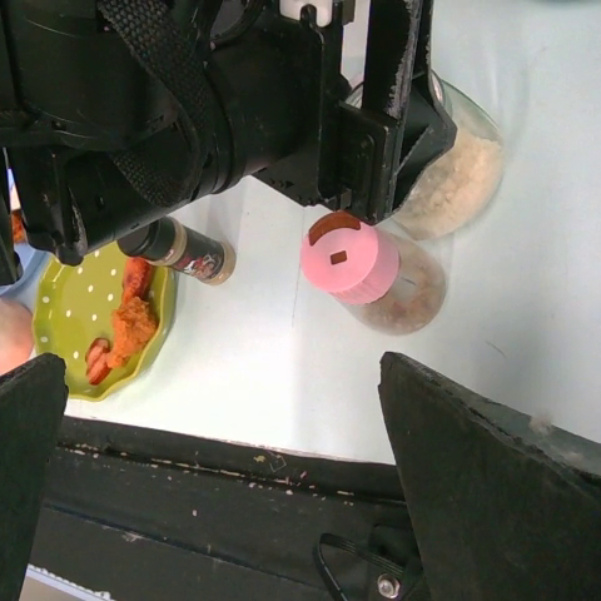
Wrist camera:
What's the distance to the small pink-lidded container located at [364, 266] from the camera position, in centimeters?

28.6 centimeters.

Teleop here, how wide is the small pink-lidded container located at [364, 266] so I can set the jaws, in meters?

0.047 meters.

